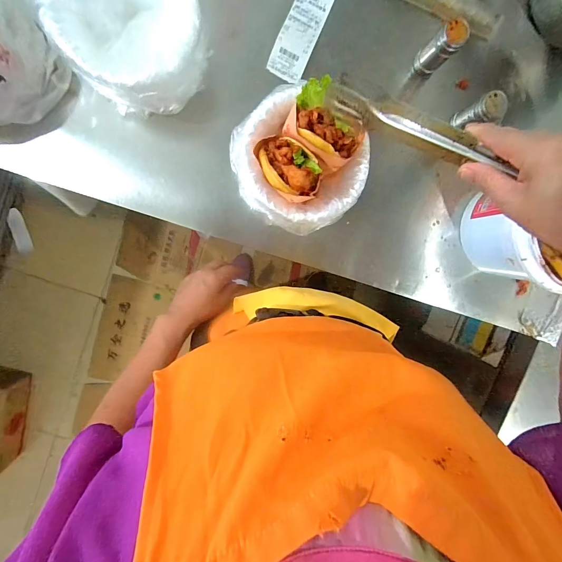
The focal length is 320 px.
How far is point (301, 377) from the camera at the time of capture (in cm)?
24.3

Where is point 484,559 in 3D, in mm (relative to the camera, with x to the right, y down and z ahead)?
(97, 133, 151)

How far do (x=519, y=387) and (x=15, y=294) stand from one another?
1.629m

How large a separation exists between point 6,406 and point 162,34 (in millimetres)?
1438

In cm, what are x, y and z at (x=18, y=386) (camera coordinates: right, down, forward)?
(-102.4, 41.0, 123.2)

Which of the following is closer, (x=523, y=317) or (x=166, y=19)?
(x=166, y=19)

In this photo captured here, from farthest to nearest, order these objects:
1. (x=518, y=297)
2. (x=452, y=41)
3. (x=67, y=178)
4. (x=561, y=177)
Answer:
(x=67, y=178) > (x=518, y=297) > (x=452, y=41) > (x=561, y=177)

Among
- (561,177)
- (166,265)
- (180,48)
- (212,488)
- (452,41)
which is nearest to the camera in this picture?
(212,488)

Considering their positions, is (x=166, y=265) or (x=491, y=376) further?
(x=166, y=265)

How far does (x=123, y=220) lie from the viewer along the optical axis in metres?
1.233

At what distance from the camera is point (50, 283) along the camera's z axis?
1267 mm

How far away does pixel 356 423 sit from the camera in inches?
8.64

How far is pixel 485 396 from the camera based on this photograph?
27.16 inches

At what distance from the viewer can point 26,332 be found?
127.7cm

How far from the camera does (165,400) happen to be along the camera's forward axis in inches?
9.17

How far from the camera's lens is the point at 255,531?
0.515ft

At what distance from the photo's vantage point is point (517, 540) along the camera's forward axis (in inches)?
6.53

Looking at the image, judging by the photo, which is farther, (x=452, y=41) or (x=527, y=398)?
(x=527, y=398)

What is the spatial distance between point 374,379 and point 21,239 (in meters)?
1.453

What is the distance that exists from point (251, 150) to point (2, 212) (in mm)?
1216

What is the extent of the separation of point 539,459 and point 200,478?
1.065 feet

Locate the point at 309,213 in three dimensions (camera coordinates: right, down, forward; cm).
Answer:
(3.9, -9.3, 43.5)

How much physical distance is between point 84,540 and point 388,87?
0.714m
